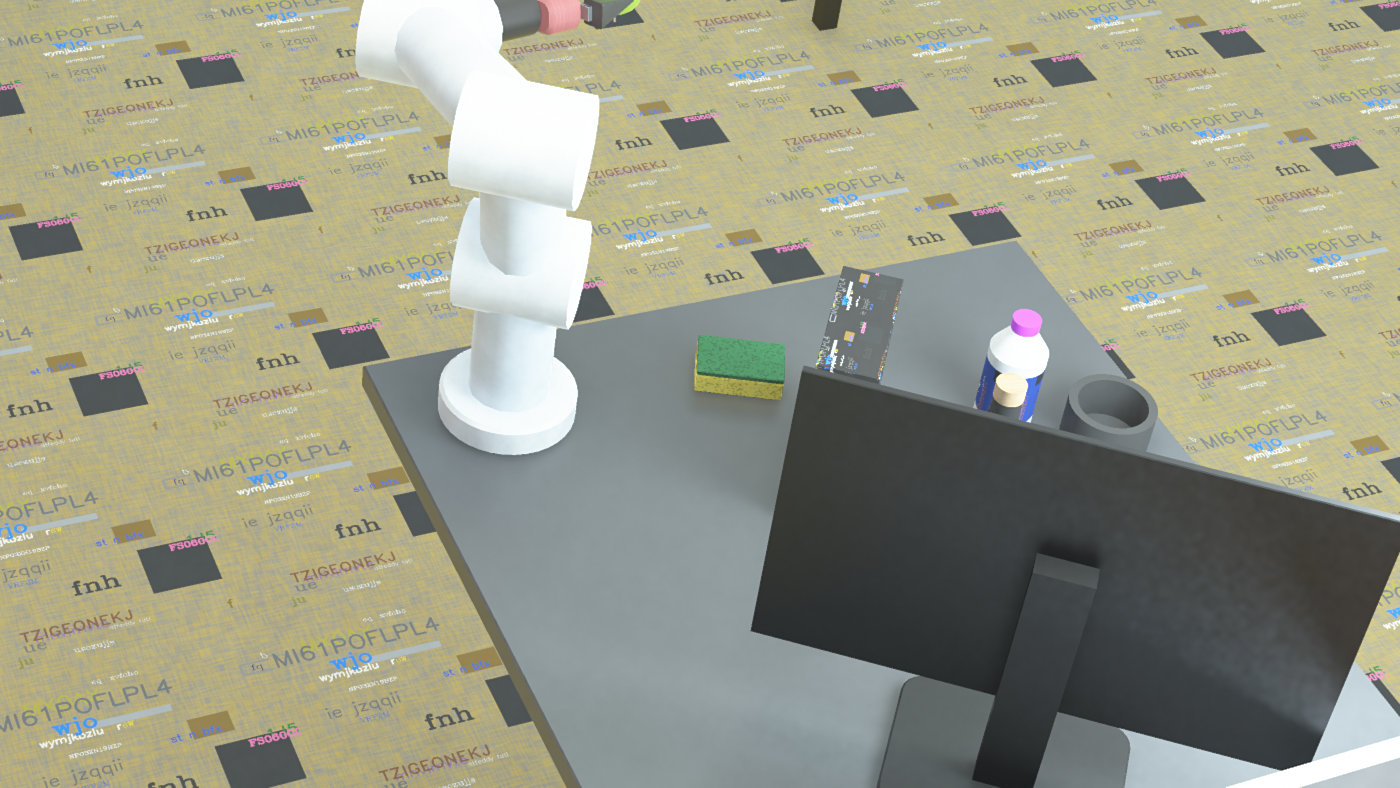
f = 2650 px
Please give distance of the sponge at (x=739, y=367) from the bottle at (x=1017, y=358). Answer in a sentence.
The straight-line distance between the sponge at (x=739, y=367) and the bottle at (x=1017, y=358) is 0.29 m.

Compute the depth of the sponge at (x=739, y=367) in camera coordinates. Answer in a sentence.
The sponge at (x=739, y=367) appears at a camera distance of 2.78 m.

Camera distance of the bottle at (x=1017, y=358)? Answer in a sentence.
The camera depth at the bottle at (x=1017, y=358) is 2.73 m.

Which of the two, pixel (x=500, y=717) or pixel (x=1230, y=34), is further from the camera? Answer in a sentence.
Between pixel (x=500, y=717) and pixel (x=1230, y=34), the greater distance from the camera belongs to pixel (x=1230, y=34).

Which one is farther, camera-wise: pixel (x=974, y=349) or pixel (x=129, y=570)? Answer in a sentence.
Of pixel (x=974, y=349) and pixel (x=129, y=570), the one with the larger depth is pixel (x=129, y=570).

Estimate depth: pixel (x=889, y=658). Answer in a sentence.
In this image, the depth of pixel (x=889, y=658) is roughly 2.38 m.

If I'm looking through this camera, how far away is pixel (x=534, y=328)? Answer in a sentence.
The camera sees pixel (x=534, y=328) at a depth of 2.61 m.

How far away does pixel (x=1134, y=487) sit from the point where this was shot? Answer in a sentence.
The estimated depth of pixel (x=1134, y=487) from the camera is 2.19 m.

